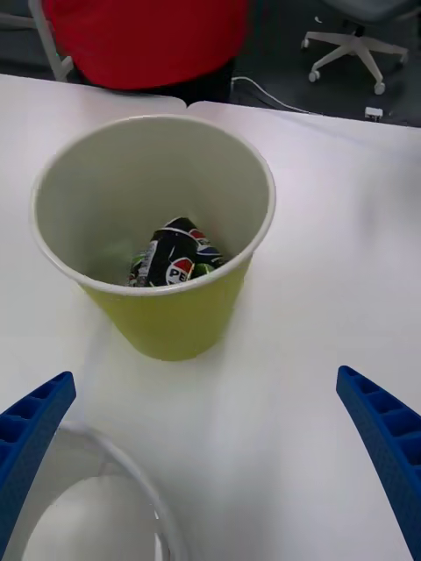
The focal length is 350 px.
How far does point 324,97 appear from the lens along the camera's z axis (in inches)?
85.92

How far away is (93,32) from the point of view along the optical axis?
0.65m

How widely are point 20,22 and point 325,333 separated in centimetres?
319.5

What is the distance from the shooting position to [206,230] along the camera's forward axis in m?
0.46

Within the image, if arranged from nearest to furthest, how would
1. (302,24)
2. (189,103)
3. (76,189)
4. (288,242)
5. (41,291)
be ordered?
(76,189) < (41,291) < (288,242) < (189,103) < (302,24)

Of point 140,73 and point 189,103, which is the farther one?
point 189,103

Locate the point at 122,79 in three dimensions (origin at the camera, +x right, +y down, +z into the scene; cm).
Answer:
(-18.3, -42.9, 72.2)

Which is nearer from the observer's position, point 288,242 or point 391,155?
point 288,242

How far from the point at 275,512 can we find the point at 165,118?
426 millimetres

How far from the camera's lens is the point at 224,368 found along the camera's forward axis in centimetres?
44.6

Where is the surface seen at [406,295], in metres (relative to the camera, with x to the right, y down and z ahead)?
(0.290, 0.020, 0.503)

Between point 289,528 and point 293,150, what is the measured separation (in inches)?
23.53

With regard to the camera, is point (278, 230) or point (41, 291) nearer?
point (41, 291)

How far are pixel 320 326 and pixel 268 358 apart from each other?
8.8 centimetres

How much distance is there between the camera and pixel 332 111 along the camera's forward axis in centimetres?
210.5

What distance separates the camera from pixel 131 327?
333 millimetres

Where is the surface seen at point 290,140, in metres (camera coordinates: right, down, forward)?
(0.159, -0.277, 0.671)

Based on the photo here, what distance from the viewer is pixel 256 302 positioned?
0.49 m

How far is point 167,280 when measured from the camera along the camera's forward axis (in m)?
0.34

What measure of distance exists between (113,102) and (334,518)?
81.1cm

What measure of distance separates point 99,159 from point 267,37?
289.8cm

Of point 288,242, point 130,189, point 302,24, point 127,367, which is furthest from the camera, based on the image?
point 302,24

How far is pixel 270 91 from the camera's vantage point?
222.2 cm
